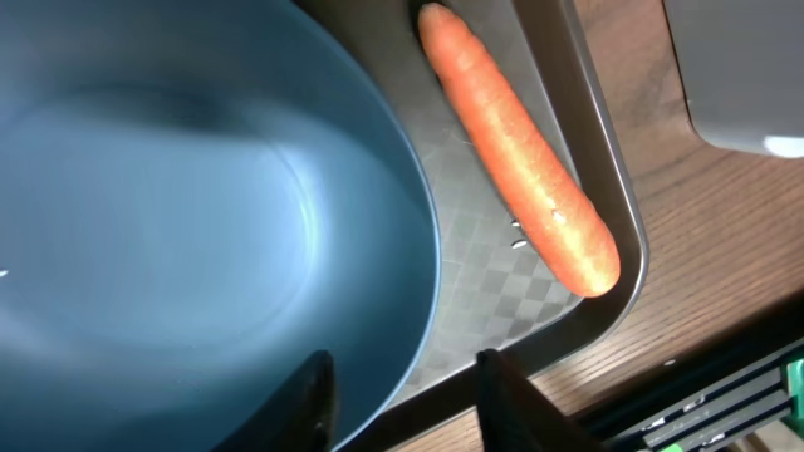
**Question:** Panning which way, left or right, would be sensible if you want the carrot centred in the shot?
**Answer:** right

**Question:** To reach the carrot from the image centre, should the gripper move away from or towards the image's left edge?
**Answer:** away from

